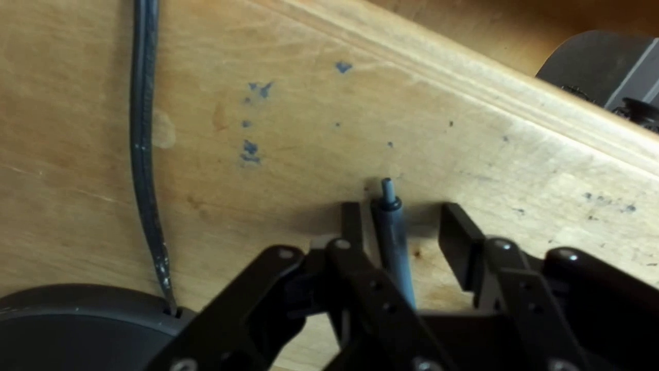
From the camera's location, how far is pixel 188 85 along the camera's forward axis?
138 millimetres

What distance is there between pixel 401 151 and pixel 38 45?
0.135 meters

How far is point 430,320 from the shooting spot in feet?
0.306

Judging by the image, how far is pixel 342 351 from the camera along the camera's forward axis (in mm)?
85

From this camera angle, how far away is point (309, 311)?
11.9cm

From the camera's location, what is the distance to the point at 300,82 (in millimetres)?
138

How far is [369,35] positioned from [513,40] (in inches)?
16.21

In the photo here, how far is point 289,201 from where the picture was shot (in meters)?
0.164

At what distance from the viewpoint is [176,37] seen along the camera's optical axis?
0.130 metres

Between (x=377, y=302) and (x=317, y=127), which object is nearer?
(x=377, y=302)

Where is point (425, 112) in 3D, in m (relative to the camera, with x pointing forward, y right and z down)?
(0.146, 0.036, -0.029)

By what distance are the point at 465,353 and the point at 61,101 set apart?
0.156 m

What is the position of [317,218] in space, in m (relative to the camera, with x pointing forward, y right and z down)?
(0.169, -0.006, 0.014)

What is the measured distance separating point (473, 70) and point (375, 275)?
0.089 meters

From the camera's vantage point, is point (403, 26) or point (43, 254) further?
point (43, 254)

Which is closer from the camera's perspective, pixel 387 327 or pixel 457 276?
pixel 387 327

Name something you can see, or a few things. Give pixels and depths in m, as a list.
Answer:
- pen (394,242): 0.167 m

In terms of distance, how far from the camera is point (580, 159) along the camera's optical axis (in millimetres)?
159
